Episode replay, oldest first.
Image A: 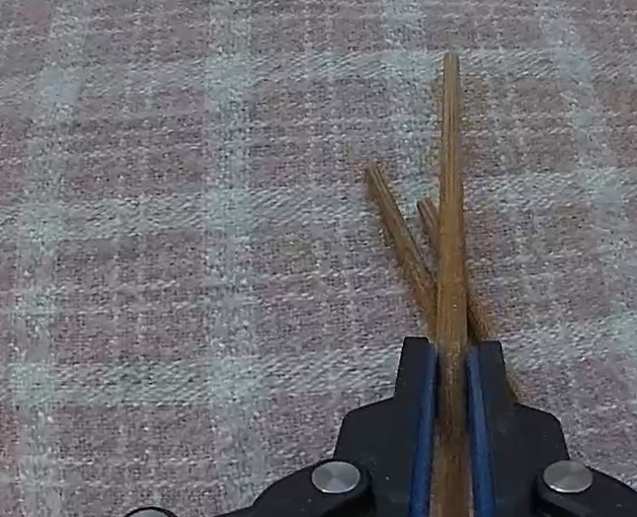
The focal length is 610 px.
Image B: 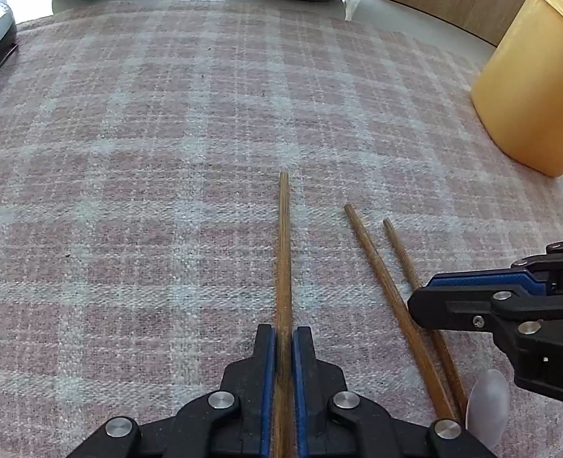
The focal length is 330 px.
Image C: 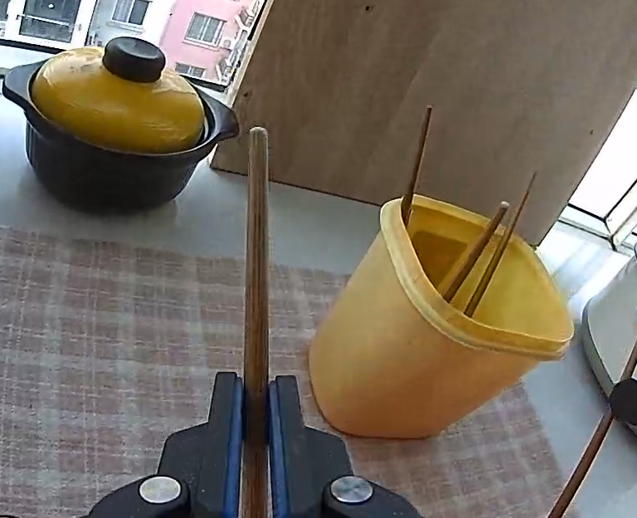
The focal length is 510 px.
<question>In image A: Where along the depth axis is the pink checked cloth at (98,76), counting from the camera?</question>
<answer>Around 15.5 centimetres.</answer>
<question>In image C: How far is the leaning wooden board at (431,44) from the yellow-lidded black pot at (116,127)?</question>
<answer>About 33.5 centimetres apart.</answer>
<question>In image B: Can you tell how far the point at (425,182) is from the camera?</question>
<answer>Looks like 18.7 centimetres.</answer>
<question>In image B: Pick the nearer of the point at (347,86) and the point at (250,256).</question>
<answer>The point at (250,256), it seems.</answer>
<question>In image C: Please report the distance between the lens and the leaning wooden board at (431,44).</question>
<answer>Around 49.6 centimetres.</answer>
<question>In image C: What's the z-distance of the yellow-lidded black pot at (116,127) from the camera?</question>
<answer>It's 34.0 centimetres away.</answer>
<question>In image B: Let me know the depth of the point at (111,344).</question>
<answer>Close to 11.0 centimetres.</answer>
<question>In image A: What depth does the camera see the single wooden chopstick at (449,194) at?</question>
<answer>Roughly 14.2 centimetres from the viewpoint.</answer>
